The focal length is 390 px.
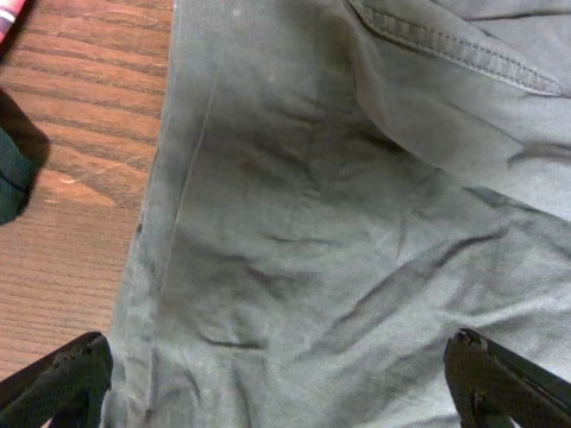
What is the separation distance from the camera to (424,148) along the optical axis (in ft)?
0.59

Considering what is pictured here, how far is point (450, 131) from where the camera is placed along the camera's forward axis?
181 millimetres

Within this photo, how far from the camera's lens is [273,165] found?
181mm

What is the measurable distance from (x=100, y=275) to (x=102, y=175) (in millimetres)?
47

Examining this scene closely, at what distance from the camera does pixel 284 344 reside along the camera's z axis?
18.0cm

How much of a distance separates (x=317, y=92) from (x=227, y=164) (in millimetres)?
54

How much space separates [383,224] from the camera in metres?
0.18

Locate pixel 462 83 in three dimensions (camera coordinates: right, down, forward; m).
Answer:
(0.083, -0.061, 0.182)

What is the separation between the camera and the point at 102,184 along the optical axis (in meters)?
0.18

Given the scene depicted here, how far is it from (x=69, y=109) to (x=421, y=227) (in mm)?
175

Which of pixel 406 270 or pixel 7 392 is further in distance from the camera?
pixel 406 270

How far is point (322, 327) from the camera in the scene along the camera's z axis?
0.18m

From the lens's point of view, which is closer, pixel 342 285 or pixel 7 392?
pixel 7 392

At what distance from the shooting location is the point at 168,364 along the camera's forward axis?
180 mm

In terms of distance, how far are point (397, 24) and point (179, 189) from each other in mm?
129

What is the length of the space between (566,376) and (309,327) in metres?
0.12

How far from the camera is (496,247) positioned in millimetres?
181

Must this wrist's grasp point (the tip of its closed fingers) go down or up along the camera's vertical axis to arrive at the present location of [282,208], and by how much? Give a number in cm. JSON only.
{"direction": "up", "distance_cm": 3.6}

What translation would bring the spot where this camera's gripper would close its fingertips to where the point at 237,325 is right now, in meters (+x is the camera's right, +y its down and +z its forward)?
(-0.020, 0.018, 0.085)

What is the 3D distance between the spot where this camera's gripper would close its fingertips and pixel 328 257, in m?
0.09

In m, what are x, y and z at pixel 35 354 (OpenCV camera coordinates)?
(-0.119, 0.067, 0.180)

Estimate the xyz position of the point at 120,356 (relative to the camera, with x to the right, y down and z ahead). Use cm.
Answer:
(-7.8, 6.7, 17.9)

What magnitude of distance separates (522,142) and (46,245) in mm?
229

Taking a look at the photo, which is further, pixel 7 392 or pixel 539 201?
pixel 539 201

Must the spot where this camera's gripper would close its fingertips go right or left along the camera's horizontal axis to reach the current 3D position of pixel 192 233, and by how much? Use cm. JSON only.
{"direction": "left", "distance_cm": 4.1}
